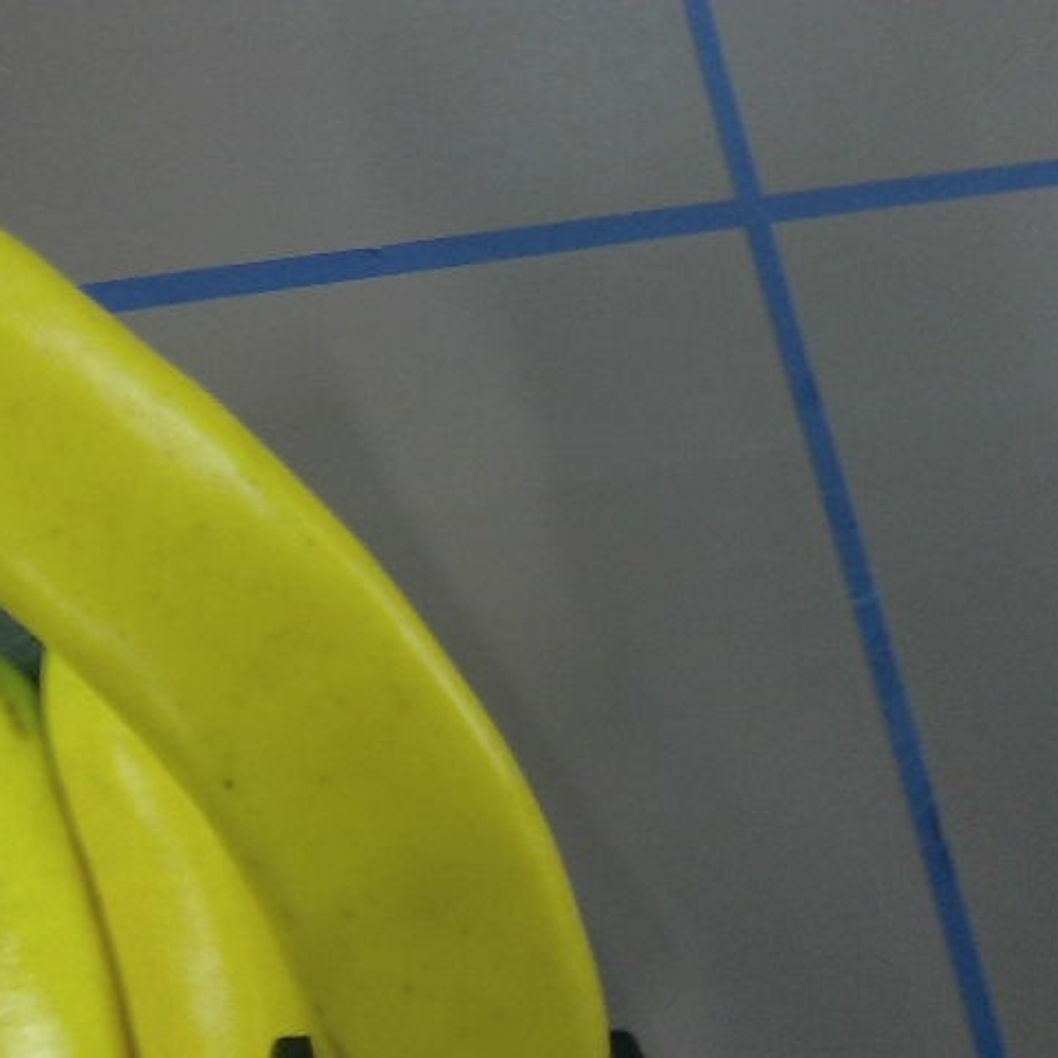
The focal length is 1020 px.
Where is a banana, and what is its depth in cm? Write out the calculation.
Location: (84, 483)
Edges: (80, 669), (297, 482)
Size in pixels = sqrt((297 - 80)^2 + (669 - 482)^2) = 286 px
Real size: about 3.5 cm
Distance = focal length * real size / size in pixels = 1020 * 3.5 / 286 = 12.5 cm
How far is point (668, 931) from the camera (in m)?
0.315
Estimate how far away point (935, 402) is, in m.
0.356
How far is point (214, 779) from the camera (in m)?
0.124
